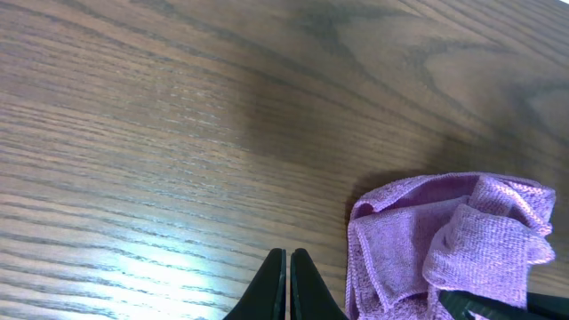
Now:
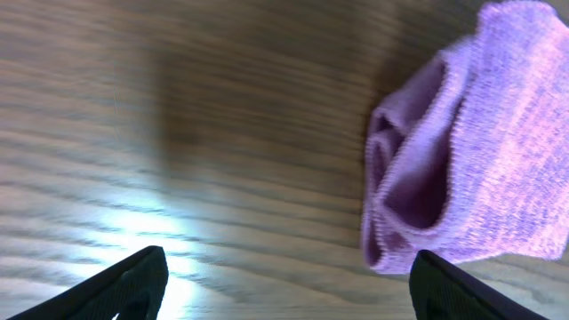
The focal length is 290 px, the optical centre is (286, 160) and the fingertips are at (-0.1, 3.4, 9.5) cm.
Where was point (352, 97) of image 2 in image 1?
[338, 191]
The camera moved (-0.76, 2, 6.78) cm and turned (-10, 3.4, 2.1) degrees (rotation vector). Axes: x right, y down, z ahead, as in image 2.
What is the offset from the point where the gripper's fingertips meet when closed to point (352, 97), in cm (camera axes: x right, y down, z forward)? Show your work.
Match in image 1: (338, 191)
Lens distortion: small
Corrected for the turn = (338, 191) rotated by (10, -3.4, -2.1) degrees = (320, 139)
Shift in y = 139 - 97 = 42 px
Pixels from centre = 139 - 160 = -21 px
Depth = (focal length × move down - pixels from centre × move ahead) / shift = (290 × 2 - (-21) × 6.78) / 42 = (580 - (-142.38)) / 42 = 722.38 / 42 = 17.2 cm
Right of the camera = (x - centre x) × depth / focal length = (352 - 286) × 17.2 / 290 = 3.9 cm
Down from the camera = (y - centre y) × depth / focal length = (97 - 160) × 17.2 / 290 = -3.7 cm
Offset = (right, down, depth) - fingertips = (3.9, -3.7, 17.2) - (-0.1, 3.4, 9.5) = (4.0, -7.1, 7.7) cm
Between the fingers? no
